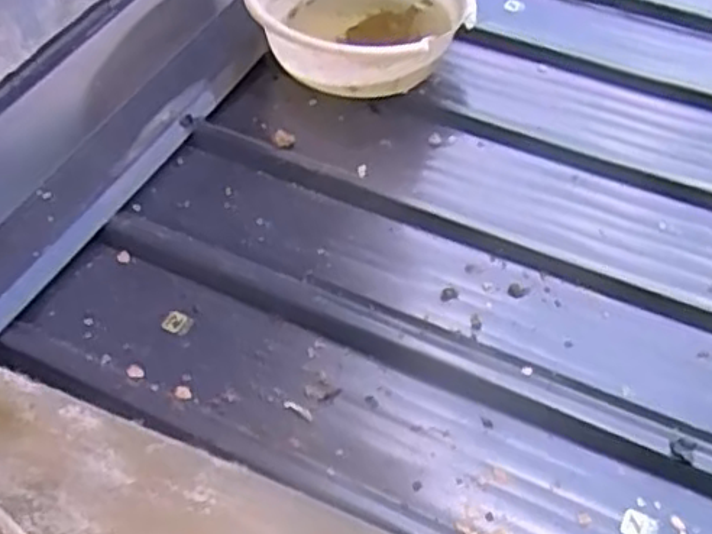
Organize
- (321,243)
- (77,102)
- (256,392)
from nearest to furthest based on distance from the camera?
(256,392)
(321,243)
(77,102)

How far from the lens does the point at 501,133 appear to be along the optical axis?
4.281 feet

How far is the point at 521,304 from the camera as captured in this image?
109.3cm

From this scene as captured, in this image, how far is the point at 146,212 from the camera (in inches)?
47.45

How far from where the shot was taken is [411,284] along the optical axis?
1.127 m

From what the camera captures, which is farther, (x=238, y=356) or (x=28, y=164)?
(x=28, y=164)

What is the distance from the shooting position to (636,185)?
1243 mm

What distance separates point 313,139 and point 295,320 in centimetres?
33.2

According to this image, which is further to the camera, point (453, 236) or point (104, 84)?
point (104, 84)

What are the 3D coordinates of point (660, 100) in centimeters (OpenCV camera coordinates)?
(48.3, -26.4, 136.2)

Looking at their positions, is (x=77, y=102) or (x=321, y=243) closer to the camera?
(x=321, y=243)

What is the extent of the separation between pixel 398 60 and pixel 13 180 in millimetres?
582

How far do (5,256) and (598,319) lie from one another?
30.87 inches

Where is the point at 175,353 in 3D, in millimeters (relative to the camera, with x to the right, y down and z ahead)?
(-222, 107, 1067)

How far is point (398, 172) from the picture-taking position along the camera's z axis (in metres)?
1.253

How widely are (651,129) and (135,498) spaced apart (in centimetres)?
112.9

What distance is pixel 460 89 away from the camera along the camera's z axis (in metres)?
1.361

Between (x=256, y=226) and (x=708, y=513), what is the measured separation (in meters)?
0.661

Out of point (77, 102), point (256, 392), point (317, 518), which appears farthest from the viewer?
point (77, 102)

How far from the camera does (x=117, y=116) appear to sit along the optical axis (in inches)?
51.59

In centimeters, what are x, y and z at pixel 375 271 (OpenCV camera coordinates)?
(2.6, 0.6, 114.7)

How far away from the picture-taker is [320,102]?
1.354 metres

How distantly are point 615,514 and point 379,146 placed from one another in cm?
62.6
